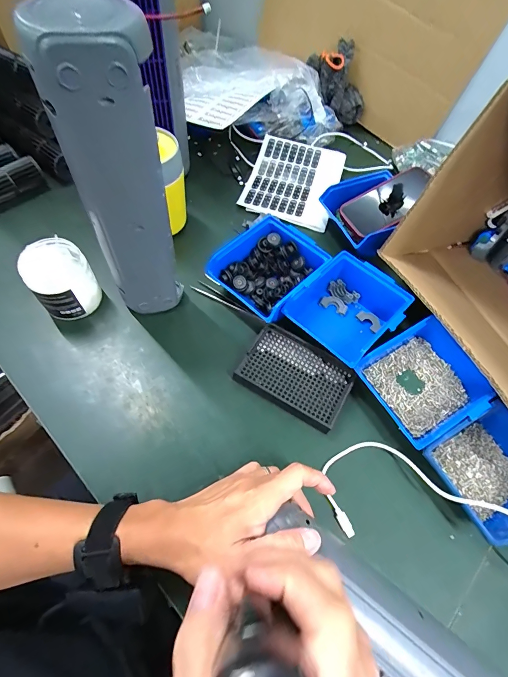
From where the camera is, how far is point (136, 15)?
24.6cm

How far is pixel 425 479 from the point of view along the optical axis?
375 millimetres

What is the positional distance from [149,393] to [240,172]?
0.46m

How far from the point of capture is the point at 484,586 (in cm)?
36.2

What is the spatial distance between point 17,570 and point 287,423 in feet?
0.94

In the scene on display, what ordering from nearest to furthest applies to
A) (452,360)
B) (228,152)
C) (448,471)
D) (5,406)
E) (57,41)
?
(57,41) < (448,471) < (452,360) < (228,152) < (5,406)

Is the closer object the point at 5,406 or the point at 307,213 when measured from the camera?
the point at 307,213

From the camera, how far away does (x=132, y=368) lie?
0.44 m

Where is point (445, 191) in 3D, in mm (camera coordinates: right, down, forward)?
(230, -176, 416)

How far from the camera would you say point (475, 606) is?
35.5cm

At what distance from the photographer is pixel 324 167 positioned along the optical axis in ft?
2.13

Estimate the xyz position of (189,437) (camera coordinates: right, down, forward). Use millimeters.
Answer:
(-78, 120, 420)

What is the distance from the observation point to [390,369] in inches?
17.68

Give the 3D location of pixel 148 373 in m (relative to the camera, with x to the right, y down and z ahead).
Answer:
(-0.133, 0.044, 0.436)

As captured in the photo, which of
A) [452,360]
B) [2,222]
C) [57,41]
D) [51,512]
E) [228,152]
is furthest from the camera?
[228,152]

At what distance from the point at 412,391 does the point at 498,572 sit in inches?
7.97

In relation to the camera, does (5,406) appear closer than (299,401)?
No

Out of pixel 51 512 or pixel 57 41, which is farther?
pixel 51 512

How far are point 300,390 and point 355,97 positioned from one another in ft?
2.06

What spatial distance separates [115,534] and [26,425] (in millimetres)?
446

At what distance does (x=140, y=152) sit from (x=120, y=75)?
78 millimetres

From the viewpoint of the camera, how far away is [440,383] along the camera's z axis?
44.0 centimetres

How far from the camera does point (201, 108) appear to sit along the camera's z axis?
2.014 ft
